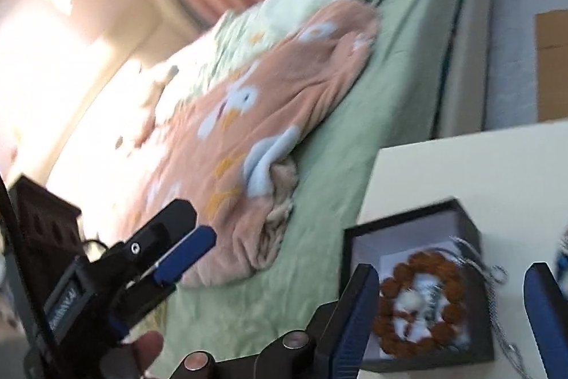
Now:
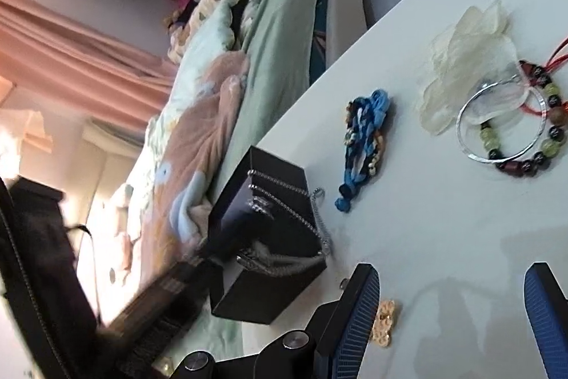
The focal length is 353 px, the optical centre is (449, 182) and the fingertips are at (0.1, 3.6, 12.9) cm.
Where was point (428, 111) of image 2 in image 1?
out of view
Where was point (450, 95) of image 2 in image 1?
out of view
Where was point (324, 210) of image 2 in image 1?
[502, 295]
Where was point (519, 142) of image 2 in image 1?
out of view
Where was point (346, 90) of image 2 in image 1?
[543, 166]
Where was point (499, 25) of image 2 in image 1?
out of view
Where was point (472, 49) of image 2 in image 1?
out of view
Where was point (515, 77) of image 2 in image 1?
out of view
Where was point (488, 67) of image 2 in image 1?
out of view
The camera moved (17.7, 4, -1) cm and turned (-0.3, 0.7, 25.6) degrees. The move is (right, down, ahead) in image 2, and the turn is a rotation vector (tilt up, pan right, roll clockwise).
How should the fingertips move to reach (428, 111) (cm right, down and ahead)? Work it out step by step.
Same point in image 1: out of view, so can't triangulate
Depth by eye ~ 22.0 cm
Right of the camera = (x - centre x) * depth / focal length = (428 - 449) * 22.0 / 353 = -1.3 cm
Down from the camera = (y - centre y) * depth / focal length = (111 - 182) * 22.0 / 353 = -4.4 cm
From the fingertips = (right, down, depth) - fingertips = (-1.3, -4.4, 22.0) - (0.1, 3.6, 12.9) = (-1.4, -8.0, 9.1) cm
Between the fingers? no
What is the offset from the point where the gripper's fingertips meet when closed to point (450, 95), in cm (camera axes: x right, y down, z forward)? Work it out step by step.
Same point in image 1: out of view, so can't triangulate
Depth by eye ~ 20.6 cm
Right of the camera = (x - centre x) * depth / focal length = (450 - 449) * 20.6 / 353 = 0.1 cm
Down from the camera = (y - centre y) * depth / focal length = (95 - 182) * 20.6 / 353 = -5.1 cm
From the fingertips = (right, down, depth) - fingertips = (0.1, -5.1, 20.6) - (0.1, 3.6, 12.9) = (0.0, -8.7, 7.7) cm
Between the fingers? no
